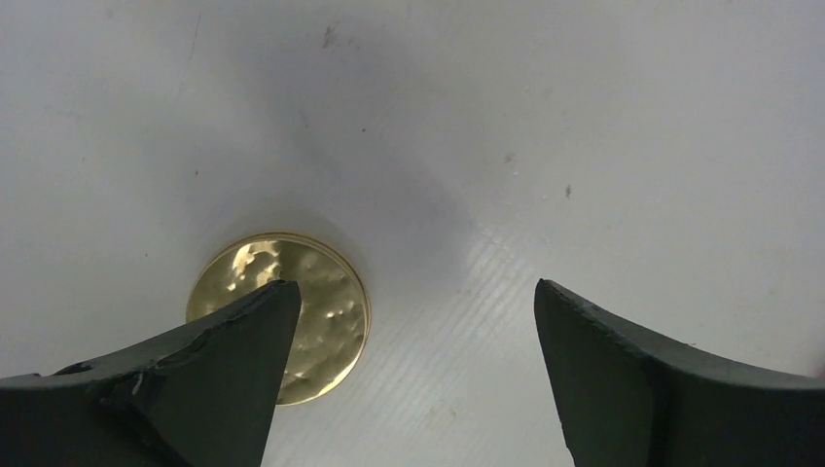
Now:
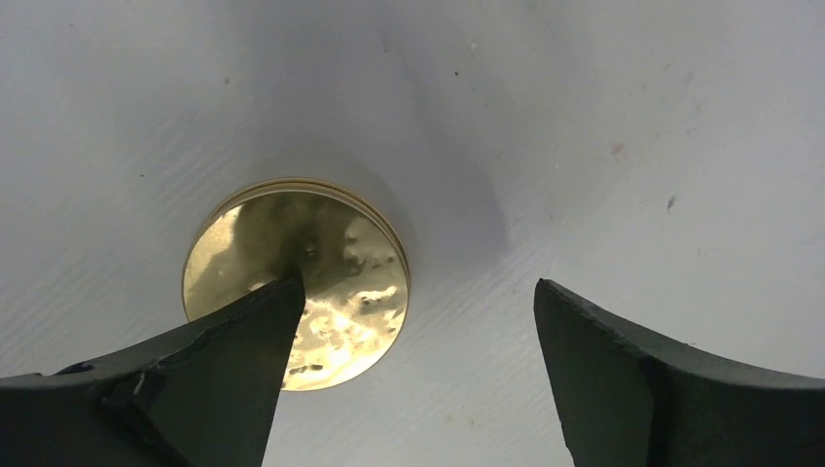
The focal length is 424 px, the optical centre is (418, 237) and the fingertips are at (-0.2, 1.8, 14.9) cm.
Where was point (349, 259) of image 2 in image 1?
[310, 286]
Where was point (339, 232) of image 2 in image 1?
[297, 266]
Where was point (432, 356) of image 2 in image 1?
[402, 359]
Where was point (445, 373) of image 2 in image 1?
[418, 372]
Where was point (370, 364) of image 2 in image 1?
[346, 372]
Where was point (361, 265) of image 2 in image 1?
[321, 289]
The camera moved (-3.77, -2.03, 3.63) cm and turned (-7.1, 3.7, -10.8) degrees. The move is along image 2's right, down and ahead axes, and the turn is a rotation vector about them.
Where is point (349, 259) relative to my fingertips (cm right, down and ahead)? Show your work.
Match in image 1: (310, 286)
Lens distortion: small
With the camera's turn undone = (310, 286) rotated by (7.1, -3.7, 10.8) degrees = (278, 210)
Parallax in x = 278 - 349 = -71 px
Pixels from centre = 278 - 418 = -140 px
Depth = (focal length · move right - pixels from centre · move ahead) / parallax = (424 · (-3.77) - (-140) · 3.63) / (-71) = (-1598.48 - (-508.2)) / (-71) = -1090.28 / (-71) = 15.4 cm
Right of the camera = (x - centre x) · depth / focal length = (349 - 418) · 15.4 / 424 = -2.5 cm
Down from the camera = (y - centre y) · depth / focal length = (259 - 237) · 15.4 / 424 = 0.8 cm
Offset = (right, down, depth) - fingertips = (-2.5, 0.8, 15.4) - (-0.2, 1.8, 14.9) = (-2.3, -1.0, 0.5) cm
Is that point where the fingertips would close? maybe
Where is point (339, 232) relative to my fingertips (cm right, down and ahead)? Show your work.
Match in image 1: (297, 266)
Lens distortion: small
With the camera's turn undone = (297, 266) rotated by (7.1, -3.7, 10.8) degrees = (268, 187)
Parallax in x = 268 - 339 = -71 px
Pixels from centre = 268 - 418 = -150 px
Depth = (focal length · move right - pixels from centre · move ahead) / parallax = (424 · (-3.77) - (-150) · 3.63) / (-71) = (-1598.48 - (-544.5)) / (-71) = -1053.98 / (-71) = 14.8 cm
Right of the camera = (x - centre x) · depth / focal length = (339 - 418) · 14.8 / 424 = -2.8 cm
Down from the camera = (y - centre y) · depth / focal length = (232 - 237) · 14.8 / 424 = -0.2 cm
Offset = (right, down, depth) - fingertips = (-2.8, -0.2, 14.8) - (-0.2, 1.8, 14.9) = (-2.6, -2.0, -0.1) cm
Is that point where the fingertips would close? no
